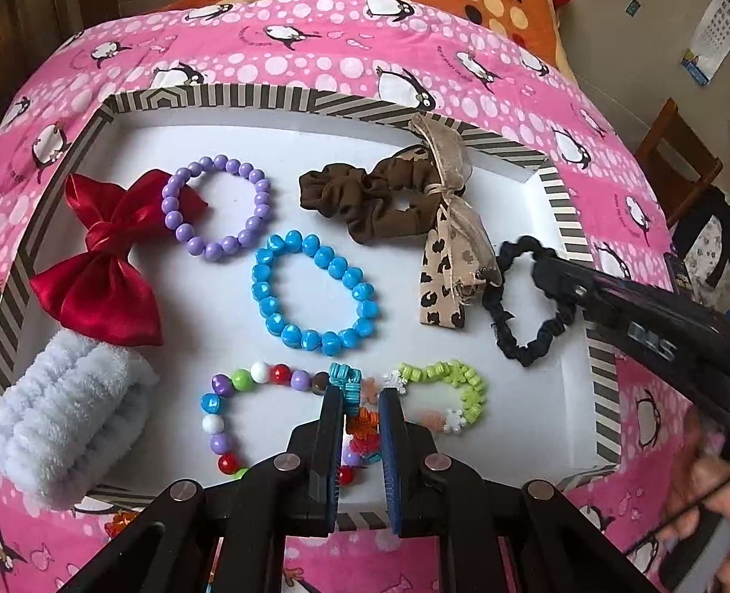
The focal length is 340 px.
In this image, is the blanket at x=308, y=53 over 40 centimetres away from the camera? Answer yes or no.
no

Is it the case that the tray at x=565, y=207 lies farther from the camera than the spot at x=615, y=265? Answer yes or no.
no

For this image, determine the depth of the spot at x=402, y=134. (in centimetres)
approx. 21.3 centimetres

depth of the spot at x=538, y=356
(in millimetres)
approx. 177 millimetres

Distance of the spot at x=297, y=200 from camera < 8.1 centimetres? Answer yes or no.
no

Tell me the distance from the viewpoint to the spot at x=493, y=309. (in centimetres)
approx. 18.5 centimetres

